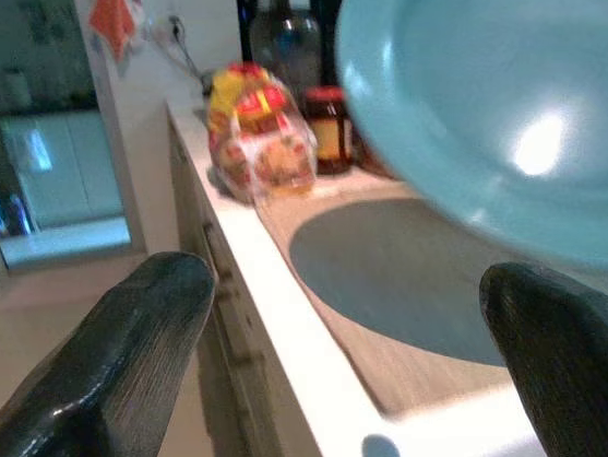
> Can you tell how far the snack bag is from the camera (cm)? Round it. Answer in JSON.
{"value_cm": 47}
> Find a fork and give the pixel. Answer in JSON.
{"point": null}
